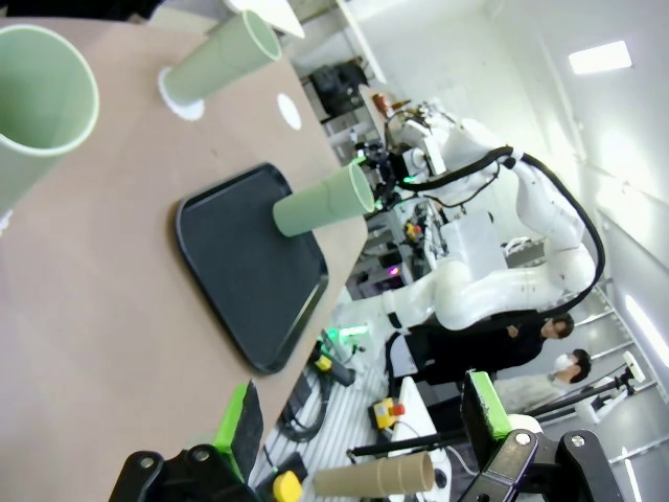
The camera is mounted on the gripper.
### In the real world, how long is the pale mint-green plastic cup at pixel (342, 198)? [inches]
6.8 inches

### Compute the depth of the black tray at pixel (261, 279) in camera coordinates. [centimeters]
56.4 centimeters

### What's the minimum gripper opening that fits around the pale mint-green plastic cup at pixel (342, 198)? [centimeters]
6.7 centimeters

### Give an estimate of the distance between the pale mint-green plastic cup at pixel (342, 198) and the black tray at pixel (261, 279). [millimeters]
177 millimeters

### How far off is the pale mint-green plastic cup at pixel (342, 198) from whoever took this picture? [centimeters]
59.5 centimeters

